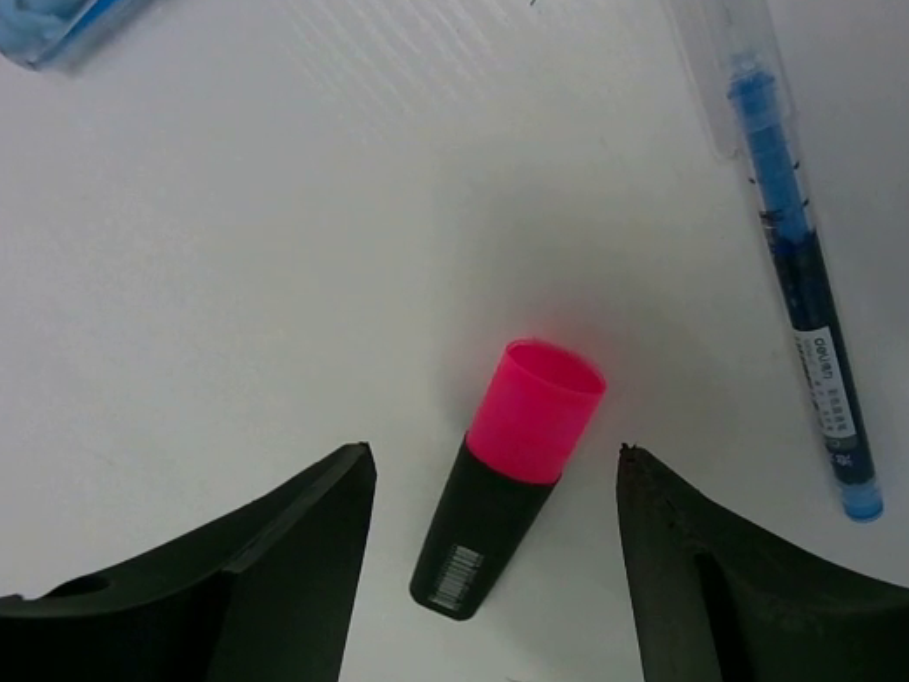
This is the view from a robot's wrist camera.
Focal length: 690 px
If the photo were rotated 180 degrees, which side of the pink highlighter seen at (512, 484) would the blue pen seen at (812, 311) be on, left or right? left
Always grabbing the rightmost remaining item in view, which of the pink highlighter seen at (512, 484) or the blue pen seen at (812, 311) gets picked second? the pink highlighter
